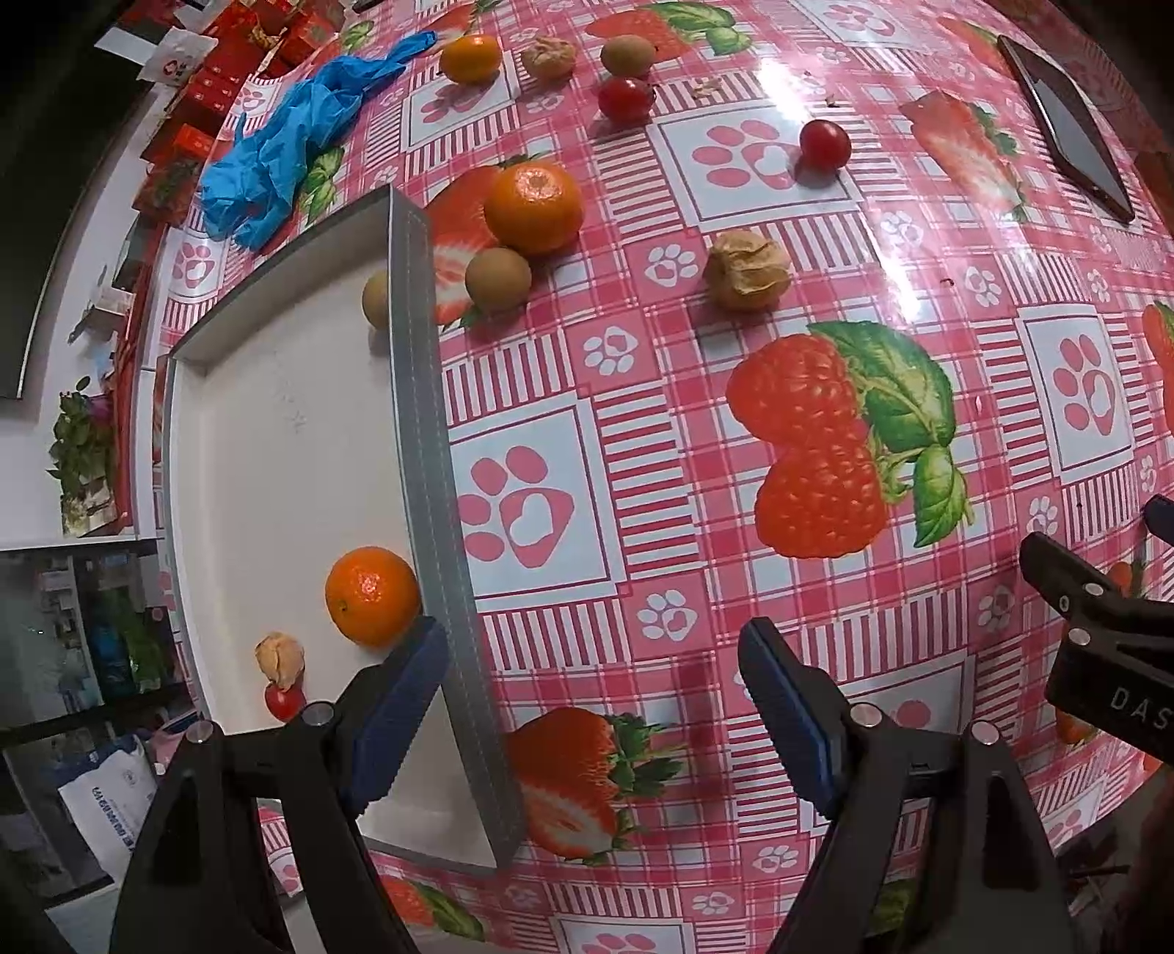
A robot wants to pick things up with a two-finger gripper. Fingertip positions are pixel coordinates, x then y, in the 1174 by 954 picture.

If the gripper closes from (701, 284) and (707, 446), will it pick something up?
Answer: No

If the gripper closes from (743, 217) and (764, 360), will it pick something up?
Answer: Yes

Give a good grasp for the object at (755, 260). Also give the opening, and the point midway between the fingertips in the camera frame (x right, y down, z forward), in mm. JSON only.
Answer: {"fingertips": [[675, 273], [815, 296]], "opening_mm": 50, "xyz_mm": [53, -76, 137]}

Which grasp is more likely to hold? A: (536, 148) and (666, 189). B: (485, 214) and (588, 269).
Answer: B

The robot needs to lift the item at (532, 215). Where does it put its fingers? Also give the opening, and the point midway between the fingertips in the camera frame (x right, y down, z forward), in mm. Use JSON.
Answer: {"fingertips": [[478, 214], [600, 270]], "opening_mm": 67, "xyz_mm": [-23, -104, 156]}

